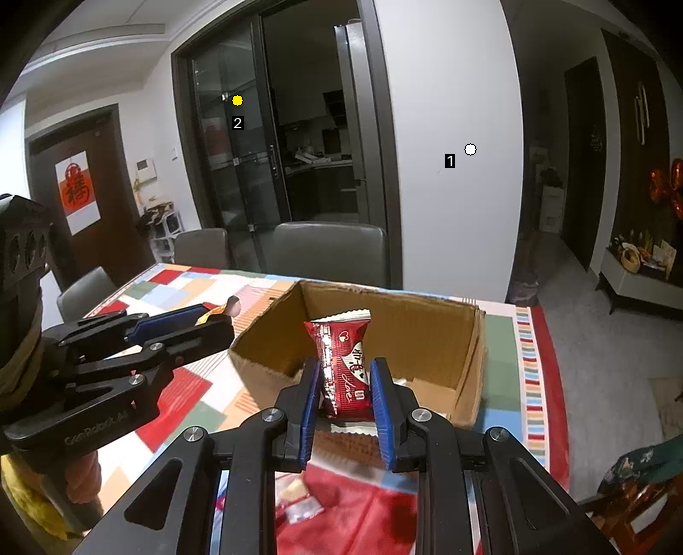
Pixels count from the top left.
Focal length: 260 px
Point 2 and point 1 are 1433 mm apart.
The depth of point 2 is 1256 mm.
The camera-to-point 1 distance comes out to 928 mm.
